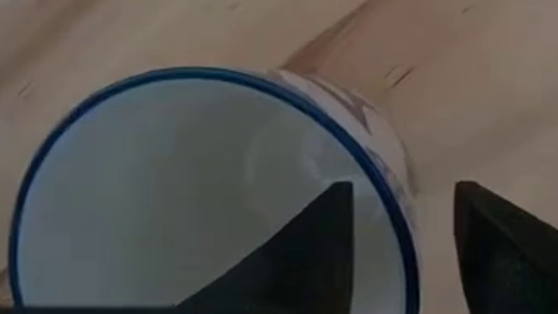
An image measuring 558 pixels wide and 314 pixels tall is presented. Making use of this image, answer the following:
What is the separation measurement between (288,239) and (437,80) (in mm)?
131

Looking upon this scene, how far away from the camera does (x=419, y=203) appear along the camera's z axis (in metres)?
0.201

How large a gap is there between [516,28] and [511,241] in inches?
5.11

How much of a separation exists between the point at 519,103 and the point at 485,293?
11.9cm

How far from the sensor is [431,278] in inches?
8.11

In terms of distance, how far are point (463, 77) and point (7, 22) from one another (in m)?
0.192

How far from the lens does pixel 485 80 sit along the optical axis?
0.605 feet

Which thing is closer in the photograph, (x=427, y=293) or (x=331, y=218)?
(x=331, y=218)

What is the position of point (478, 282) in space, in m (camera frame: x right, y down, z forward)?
(0.034, 0.021, 0.087)

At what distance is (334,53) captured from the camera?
0.200 m

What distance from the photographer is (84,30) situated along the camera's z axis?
23.0 centimetres

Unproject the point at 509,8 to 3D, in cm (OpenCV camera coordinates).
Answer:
(8.2, -5.3, 17.7)

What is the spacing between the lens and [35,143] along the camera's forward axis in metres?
0.248

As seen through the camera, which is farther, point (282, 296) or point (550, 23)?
point (550, 23)

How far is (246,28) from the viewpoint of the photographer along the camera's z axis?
20.9cm

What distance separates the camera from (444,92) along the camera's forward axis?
0.623 ft

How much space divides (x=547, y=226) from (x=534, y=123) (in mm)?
119

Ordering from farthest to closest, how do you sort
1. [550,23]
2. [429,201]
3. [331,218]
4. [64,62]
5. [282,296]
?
[64,62]
[429,201]
[550,23]
[331,218]
[282,296]

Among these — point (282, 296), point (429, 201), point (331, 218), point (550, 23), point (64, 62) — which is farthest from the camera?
point (64, 62)

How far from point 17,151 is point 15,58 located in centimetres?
4.1

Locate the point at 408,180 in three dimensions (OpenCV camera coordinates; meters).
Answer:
(0.050, 0.009, 0.201)

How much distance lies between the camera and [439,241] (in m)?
0.202

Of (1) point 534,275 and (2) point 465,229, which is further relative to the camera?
(2) point 465,229
